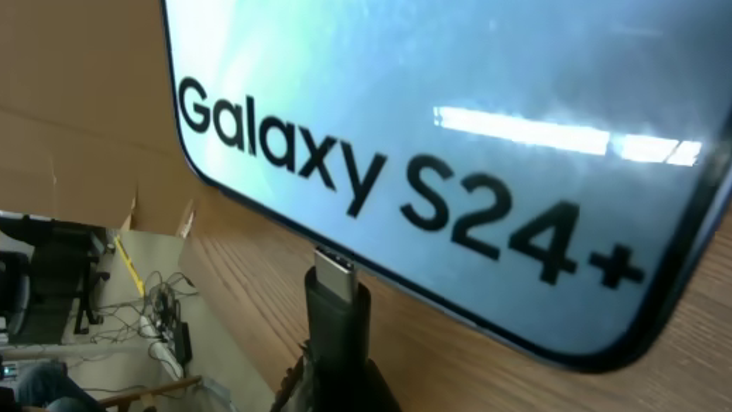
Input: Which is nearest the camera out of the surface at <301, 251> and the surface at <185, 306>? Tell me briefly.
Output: Looks like the surface at <301, 251>.
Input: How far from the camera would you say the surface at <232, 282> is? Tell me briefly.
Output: 72.2 centimetres, roughly.
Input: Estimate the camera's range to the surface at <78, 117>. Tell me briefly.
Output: 63.4 centimetres or so.
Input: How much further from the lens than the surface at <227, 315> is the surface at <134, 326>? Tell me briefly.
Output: Around 219.2 centimetres, I think.
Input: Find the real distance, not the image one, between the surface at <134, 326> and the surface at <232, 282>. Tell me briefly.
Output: Close to 262.6 centimetres.
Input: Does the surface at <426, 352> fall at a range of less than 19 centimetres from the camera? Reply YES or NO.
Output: NO.
